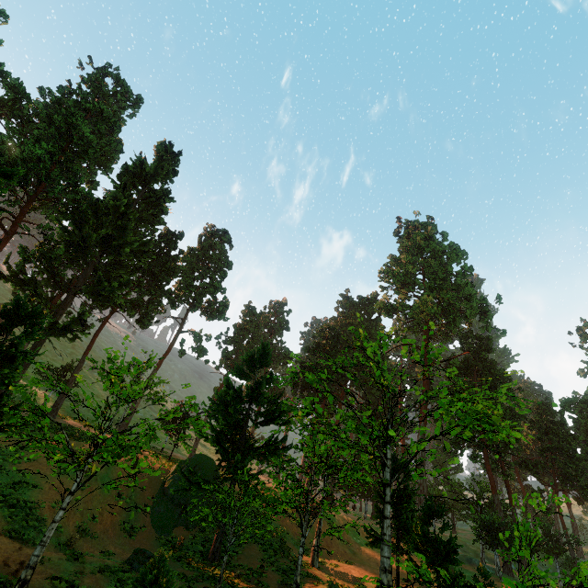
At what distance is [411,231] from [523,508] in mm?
59477

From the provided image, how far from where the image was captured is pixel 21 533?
1345cm

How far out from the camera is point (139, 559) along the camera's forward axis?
1358cm

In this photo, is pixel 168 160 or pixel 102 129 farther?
pixel 168 160

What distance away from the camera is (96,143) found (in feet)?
103

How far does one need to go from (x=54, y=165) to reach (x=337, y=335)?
135 feet

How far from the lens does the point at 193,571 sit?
1614 cm

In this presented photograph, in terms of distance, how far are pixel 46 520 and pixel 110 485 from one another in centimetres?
1033

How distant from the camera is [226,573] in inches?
664

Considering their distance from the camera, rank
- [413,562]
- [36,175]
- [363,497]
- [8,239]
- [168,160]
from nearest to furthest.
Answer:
[413,562], [8,239], [36,175], [168,160], [363,497]

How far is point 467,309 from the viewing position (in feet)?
139

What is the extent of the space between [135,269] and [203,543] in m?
26.1

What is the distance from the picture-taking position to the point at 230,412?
2120cm

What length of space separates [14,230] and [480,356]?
57.7 meters

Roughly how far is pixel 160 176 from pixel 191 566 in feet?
116

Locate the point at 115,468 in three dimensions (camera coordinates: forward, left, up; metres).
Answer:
(20.44, 12.42, -12.10)

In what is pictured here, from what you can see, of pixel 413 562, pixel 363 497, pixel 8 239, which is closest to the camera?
pixel 413 562

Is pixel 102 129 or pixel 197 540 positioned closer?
pixel 197 540

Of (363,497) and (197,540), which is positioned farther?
(363,497)

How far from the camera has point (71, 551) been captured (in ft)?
41.6

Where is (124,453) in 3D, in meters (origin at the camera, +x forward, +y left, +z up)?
(7.15, 4.12, -3.88)

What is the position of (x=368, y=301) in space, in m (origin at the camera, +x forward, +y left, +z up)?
(60.03, -15.29, -1.59)

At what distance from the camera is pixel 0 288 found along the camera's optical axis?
58094 mm
